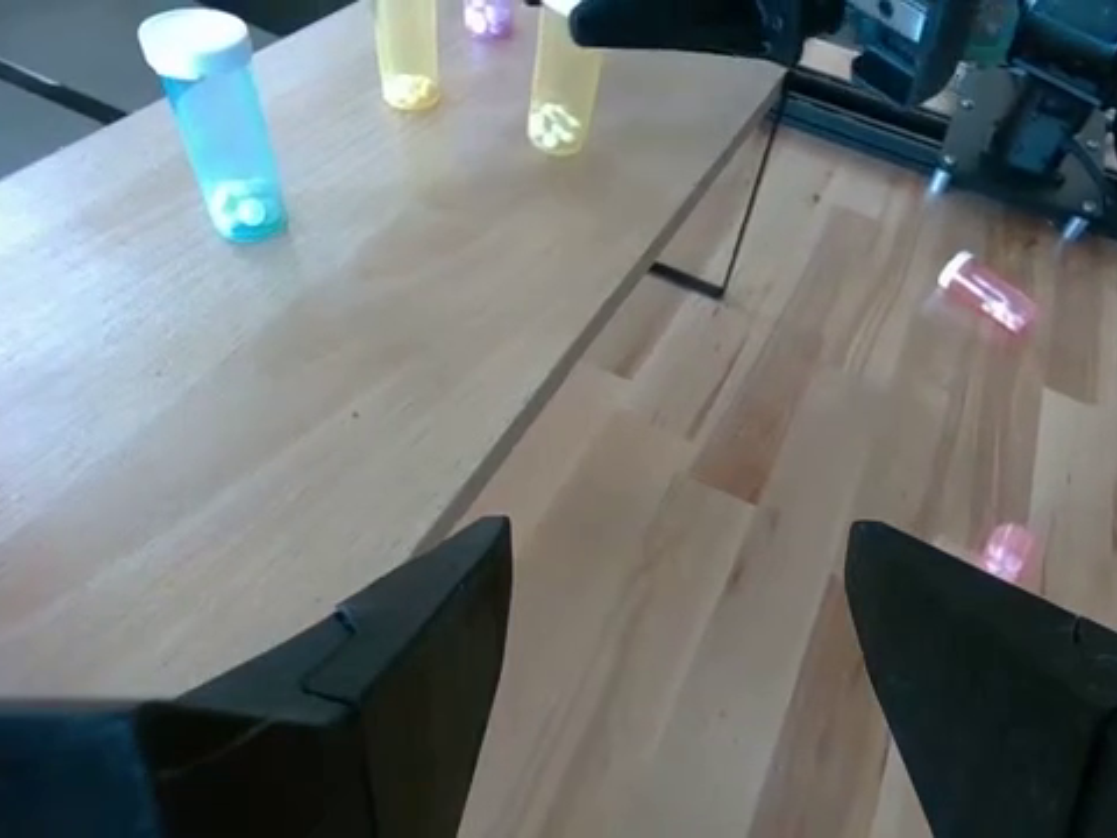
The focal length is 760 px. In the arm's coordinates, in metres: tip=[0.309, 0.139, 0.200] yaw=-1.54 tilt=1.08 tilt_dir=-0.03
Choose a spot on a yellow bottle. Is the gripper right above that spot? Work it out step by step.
Yellow bottle: at (406, 36)
Spot straight below the gripper: below the image
Gap right in the image ≈ -0.091 m
Gap up in the image ≈ 0.238 m
Image right, in the arm's axes = (cos(yaw), sin(yaw)) = (cos(-1.54), sin(-1.54)) = (0.031, -1.000)
Image up, in the arm's axes = (-sin(yaw), cos(yaw)) = (1.000, 0.031)
Move = gap right · image right + gap up · image up = -0.091 · (0.031, -1.000) + 0.238 · (1.000, 0.031) = (0.235, 0.098) m
Target = tip + move = (0.309, 0.139) + (0.235, 0.098) = (0.544, 0.237) m
Distance to move = √(0.235² + 0.098²) = 0.255 m
Lined up (within 0.02 m)? 0.255 ≥ 0.02, so no
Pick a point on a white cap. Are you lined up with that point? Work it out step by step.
White cap: at (194, 38)
Spot straight below the gripper: below the image
Gap right in the image ≈ -0.125 m
Gap up in the image ≈ 0.148 m
Image right, in the arm's axes = (cos(yaw), sin(yaw)) = (cos(-1.54), sin(-1.54)) = (0.031, -1.000)
Image up, in the arm's axes = (-sin(yaw), cos(yaw)) = (1.000, 0.031)
Move = gap right · image right + gap up · image up = -0.125 · (0.031, -1.000) + 0.148 · (1.000, 0.031) = (0.144, 0.130) m
Target = tip + move = (0.309, 0.139) + (0.144, 0.130) = (0.453, 0.269) m
Distance to move = √(0.144² + 0.130²) = 0.194 m
Lined up (within 0.02 m)? 0.194 ≥ 0.02, so no
